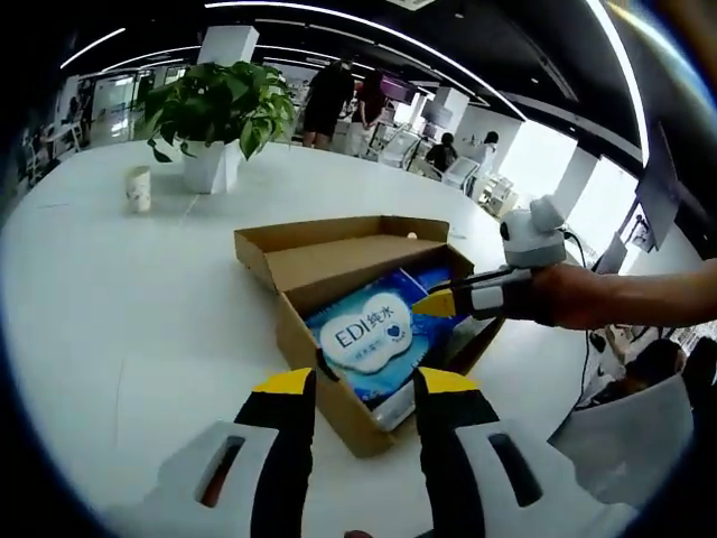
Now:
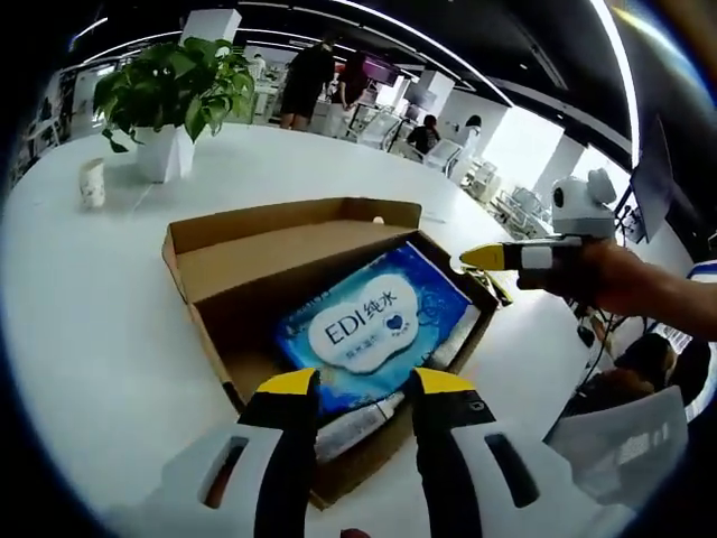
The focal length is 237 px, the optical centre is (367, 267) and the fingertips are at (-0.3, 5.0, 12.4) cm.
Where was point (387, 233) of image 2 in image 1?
[420, 246]
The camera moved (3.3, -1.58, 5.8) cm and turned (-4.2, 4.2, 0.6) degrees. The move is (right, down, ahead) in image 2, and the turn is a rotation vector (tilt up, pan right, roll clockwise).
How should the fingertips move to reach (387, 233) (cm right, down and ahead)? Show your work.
Match in image 1: (420, 246)
Lens distortion: too large to triangulate
Estimated depth ≈ 30.3 cm
Right of the camera = (x - centre x) * depth / focal length = (387 - 367) * 30.3 / 237 = 2.6 cm
Down from the camera = (y - centre y) * depth / focal length = (233 - 267) * 30.3 / 237 = -4.3 cm
Offset = (right, down, depth) - fingertips = (2.6, -4.3, 30.3) - (-0.3, 5.0, 12.4) = (2.9, -9.3, 17.9) cm
Between the fingers? no
